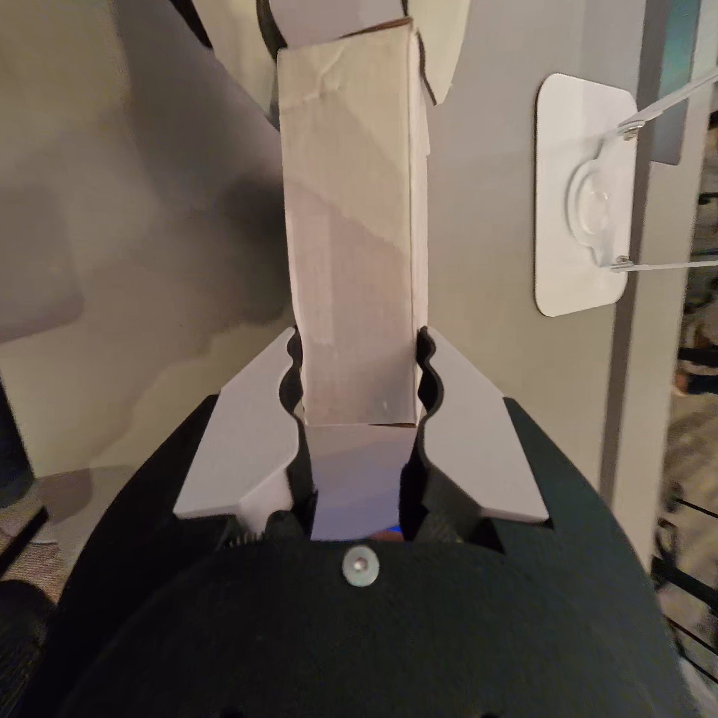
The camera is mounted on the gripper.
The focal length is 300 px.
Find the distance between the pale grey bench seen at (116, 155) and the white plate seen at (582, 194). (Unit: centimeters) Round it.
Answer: About 40cm, straight-line.
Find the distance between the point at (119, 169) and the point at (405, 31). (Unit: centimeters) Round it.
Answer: About 16cm, straight-line.
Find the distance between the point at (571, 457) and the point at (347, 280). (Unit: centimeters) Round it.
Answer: About 43cm, straight-line.
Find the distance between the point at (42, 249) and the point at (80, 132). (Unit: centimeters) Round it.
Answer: About 6cm, straight-line.
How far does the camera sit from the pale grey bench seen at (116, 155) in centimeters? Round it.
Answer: The camera is 16cm from the pale grey bench seen at (116, 155).
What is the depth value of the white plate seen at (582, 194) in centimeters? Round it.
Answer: I'd estimate 31cm.
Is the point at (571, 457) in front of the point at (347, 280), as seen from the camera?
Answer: no
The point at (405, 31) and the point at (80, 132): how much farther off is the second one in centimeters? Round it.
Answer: It's 5cm deeper.
